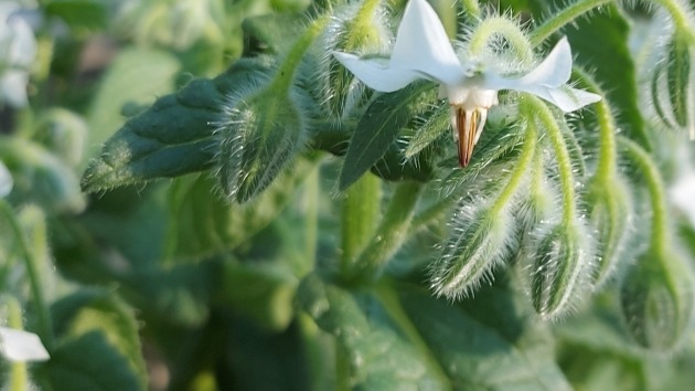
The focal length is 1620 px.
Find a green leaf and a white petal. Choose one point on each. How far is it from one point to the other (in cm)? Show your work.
Green leaf: pixel (168, 131), depth ≈ 17.5 cm
White petal: pixel (425, 44), depth ≈ 14.7 cm
Offset across the image ≈ 2.9 cm
Depth offset = 17.5 - 14.7 = 2.8 cm
Total distance = √(offset across the image² + depth offset²) = √(2.9² + 2.8²) = 4.0 cm
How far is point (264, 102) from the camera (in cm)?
16.8
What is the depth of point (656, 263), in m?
0.202
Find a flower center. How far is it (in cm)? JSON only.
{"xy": [468, 114], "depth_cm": 15.4}
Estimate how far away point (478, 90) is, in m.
0.154
